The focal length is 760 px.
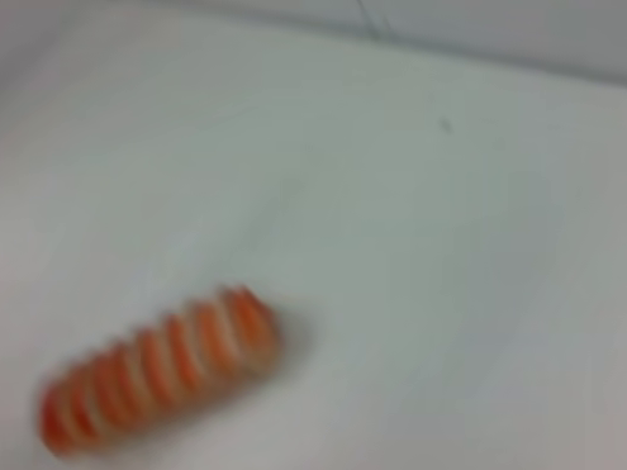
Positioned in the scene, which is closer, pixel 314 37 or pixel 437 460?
pixel 437 460

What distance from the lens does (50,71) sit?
2.561ft

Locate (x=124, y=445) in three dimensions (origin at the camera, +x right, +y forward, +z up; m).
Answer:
(-0.107, 0.437, -0.119)

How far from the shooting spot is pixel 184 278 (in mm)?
502

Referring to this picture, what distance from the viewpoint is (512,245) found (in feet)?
1.33

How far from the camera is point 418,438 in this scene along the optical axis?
1.190 feet

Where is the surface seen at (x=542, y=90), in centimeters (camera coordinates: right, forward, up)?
(13.8, 46.5, 8.7)

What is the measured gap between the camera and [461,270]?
410 mm

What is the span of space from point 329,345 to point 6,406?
0.23 meters

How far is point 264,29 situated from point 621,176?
35.4 centimetres

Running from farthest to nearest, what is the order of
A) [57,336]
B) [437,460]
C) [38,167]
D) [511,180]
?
[38,167]
[57,336]
[511,180]
[437,460]

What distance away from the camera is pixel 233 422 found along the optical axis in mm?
414

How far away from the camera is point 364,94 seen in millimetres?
540

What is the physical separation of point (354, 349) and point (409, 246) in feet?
0.23

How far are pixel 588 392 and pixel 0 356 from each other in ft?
1.27

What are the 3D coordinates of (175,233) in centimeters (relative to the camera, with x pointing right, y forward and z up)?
(-9.6, 53.4, 0.1)

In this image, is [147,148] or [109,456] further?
[147,148]

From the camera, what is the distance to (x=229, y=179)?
54.6 cm

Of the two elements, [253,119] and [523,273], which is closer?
[523,273]

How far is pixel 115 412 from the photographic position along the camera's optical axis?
1.379 ft

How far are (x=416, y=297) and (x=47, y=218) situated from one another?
1.111 feet

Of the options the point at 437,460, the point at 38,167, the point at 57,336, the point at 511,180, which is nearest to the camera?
the point at 437,460

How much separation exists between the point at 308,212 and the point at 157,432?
16.2 cm
